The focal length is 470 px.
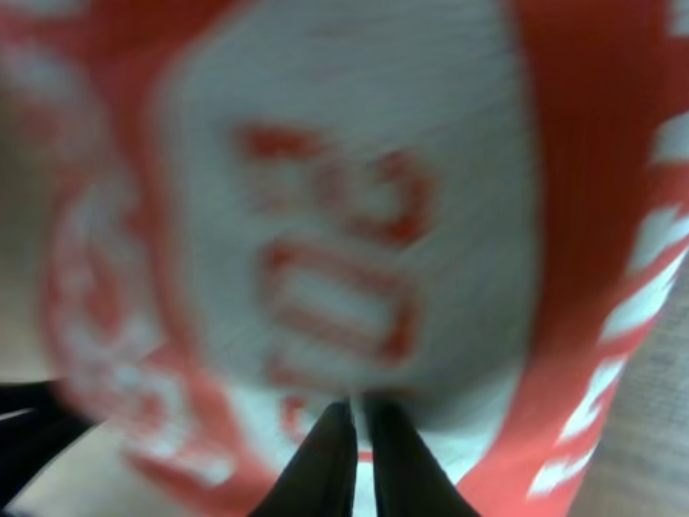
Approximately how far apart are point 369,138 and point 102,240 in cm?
11.2

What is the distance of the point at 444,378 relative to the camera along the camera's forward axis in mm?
116

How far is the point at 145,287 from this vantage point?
16.5 cm

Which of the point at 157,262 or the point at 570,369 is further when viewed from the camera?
the point at 157,262

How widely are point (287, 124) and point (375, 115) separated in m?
0.023

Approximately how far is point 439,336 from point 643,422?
0.060 metres

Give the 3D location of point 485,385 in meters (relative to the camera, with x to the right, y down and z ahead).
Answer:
(0.035, 0.032, 0.114)

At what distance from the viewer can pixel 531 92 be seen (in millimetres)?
93

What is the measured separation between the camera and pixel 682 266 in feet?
0.320

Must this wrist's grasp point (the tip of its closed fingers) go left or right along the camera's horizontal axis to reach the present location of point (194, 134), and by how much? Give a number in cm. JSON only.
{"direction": "left", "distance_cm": 4.4}

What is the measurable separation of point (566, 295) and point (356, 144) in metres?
0.060

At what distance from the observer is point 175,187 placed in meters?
0.140

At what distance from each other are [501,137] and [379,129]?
1.07 inches

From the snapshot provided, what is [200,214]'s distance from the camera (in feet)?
0.457

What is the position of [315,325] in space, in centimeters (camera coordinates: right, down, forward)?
(-0.8, 1.9, 13.2)

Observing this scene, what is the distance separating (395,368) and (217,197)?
6.8cm

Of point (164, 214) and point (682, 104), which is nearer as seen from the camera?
point (682, 104)

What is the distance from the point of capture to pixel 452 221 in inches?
4.22

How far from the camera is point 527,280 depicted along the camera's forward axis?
0.347ft

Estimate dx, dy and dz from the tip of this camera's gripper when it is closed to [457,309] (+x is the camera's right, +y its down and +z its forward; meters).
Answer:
(0.024, -0.022, 0.018)

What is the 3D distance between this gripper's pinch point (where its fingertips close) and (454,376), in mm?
32

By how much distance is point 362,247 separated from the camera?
11.8 centimetres

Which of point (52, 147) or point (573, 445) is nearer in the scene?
point (573, 445)

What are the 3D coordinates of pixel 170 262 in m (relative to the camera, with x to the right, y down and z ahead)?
(-0.057, 0.001, 0.154)

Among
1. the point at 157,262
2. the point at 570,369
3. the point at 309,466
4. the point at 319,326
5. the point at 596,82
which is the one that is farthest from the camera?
the point at 157,262

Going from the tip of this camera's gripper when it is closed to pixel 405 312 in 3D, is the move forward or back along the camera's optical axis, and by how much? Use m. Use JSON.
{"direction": "forward", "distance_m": 0.023}

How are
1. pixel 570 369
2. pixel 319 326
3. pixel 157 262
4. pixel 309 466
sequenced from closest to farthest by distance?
pixel 309 466
pixel 570 369
pixel 319 326
pixel 157 262
